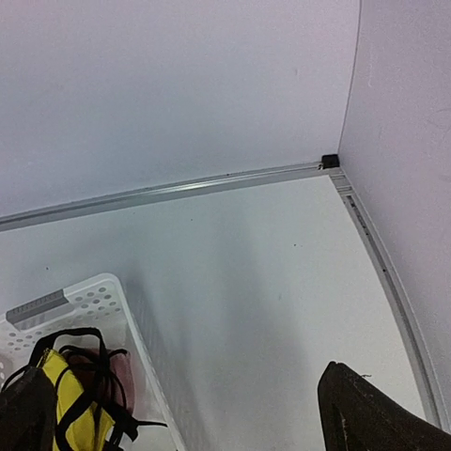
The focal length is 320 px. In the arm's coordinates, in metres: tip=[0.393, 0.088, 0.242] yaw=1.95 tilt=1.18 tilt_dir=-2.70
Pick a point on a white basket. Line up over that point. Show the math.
White basket: at (0, 345)
Where the gripper would land: (228, 436)
Gap right in the picture: about -0.273 m
Gap up in the picture: about 0.093 m
Picture right, in the arm's axes = (cos(yaw), sin(yaw)) = (cos(1.95), sin(1.95)) = (-0.370, 0.929)
Picture up, in the arm's axes = (-sin(yaw), cos(yaw)) = (-0.929, -0.370)
Move = gap right * picture right + gap up * picture up = -0.273 * (-0.370, 0.929) + 0.093 * (-0.929, -0.370) = (0.015, -0.288) m
Goal = tip + move = (0.393, 0.088) + (0.015, -0.288) = (0.408, -0.200) m
Length of the move = sqrt(0.015^2 + (-0.288)^2) = 0.288 m
Lined up to begin with (within 0.02 m)? 0.288 >= 0.02, so no
